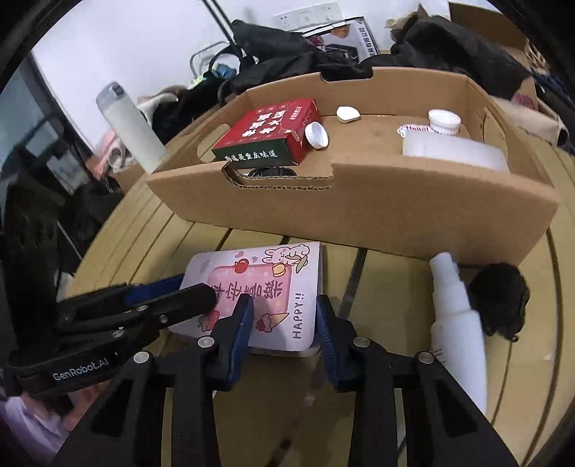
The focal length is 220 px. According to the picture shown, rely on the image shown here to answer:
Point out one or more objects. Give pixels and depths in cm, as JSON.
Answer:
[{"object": "red box", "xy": [266, 129], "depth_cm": 21.8}, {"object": "white flask", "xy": [129, 126], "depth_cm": 28.7}, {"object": "notebook", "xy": [252, 273], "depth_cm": 13.9}, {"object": "white spray bottle", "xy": [456, 316], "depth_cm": 7.7}, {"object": "cardboard tray", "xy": [359, 208], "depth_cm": 11.1}, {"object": "white container", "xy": [453, 151], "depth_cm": 10.5}]

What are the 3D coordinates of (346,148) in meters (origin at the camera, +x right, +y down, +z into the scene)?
(0.064, -0.096, 0.204)

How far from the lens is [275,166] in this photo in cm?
23.0

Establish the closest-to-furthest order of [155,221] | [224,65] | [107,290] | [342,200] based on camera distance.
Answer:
1. [342,200]
2. [107,290]
3. [155,221]
4. [224,65]

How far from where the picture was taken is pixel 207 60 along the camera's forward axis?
71.0 cm

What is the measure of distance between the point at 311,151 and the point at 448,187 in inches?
6.81

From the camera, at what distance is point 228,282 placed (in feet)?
0.462

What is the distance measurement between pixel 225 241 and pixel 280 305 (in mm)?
92

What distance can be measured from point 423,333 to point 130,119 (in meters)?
0.484

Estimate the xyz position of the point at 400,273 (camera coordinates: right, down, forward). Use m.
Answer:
(0.071, 0.018, 0.121)

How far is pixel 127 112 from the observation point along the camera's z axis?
0.888 ft

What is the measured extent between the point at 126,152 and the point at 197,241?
2.219 feet

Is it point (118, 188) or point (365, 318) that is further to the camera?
point (118, 188)

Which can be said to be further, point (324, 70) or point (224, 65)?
point (224, 65)

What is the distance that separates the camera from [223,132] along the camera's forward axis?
1.257 feet

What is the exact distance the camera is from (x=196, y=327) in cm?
13.2

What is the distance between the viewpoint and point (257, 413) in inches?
3.94

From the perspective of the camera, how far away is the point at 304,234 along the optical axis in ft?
0.508
